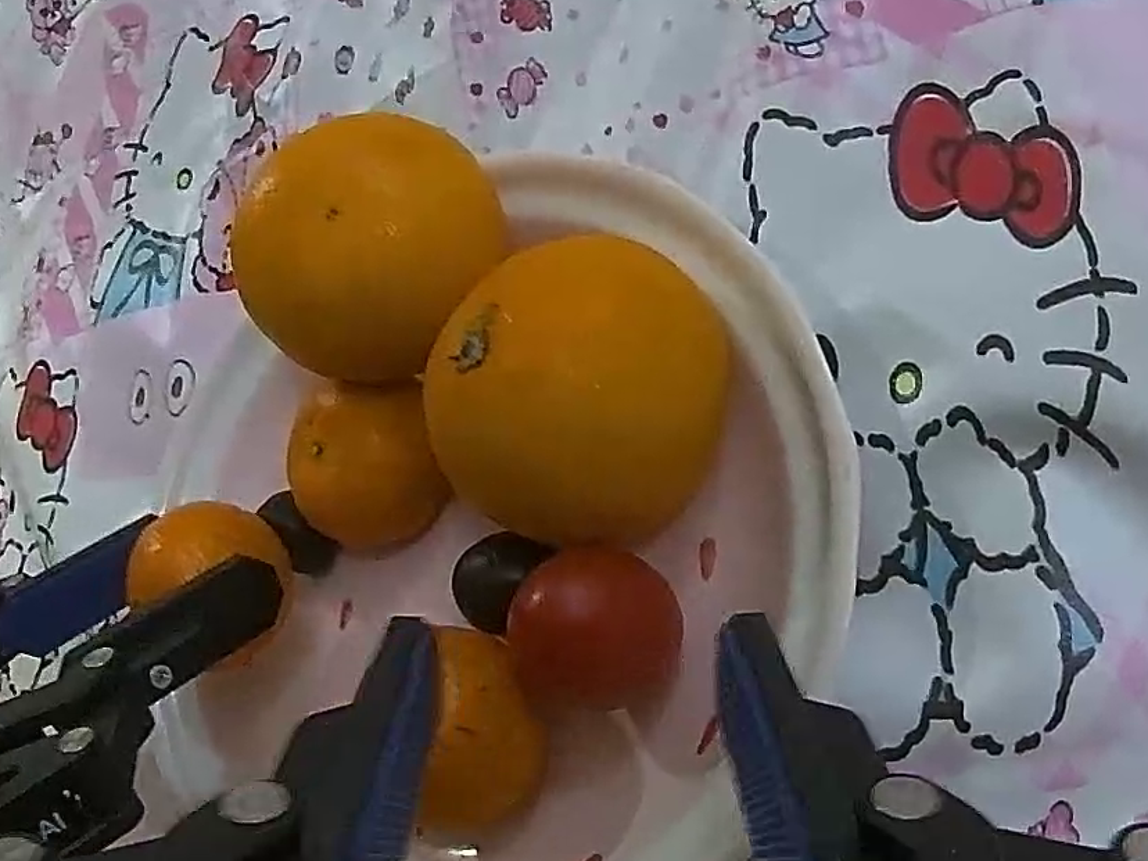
How far is the tomato located at (x=596, y=625) located from the plate located at (x=627, y=838), in mm? Leave out the unit.
45
Find the true width of the tomato located at (x=596, y=625). Use mm. Leave out the unit.
33
